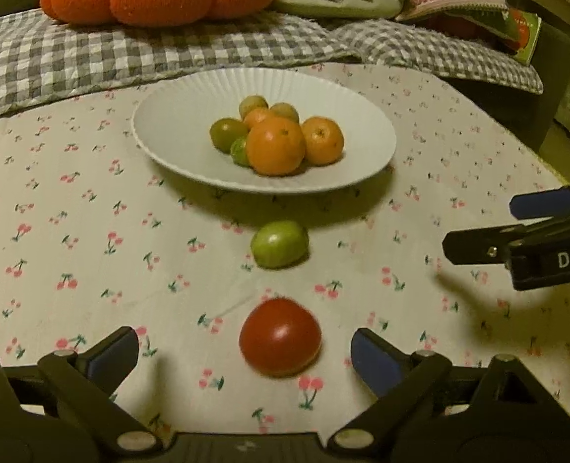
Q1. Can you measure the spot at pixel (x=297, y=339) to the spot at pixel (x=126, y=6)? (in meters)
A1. Roughly 0.41 meters.

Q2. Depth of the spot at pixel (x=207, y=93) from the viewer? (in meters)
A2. 0.33 meters or so.

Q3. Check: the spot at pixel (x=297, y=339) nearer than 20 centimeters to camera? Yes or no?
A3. yes

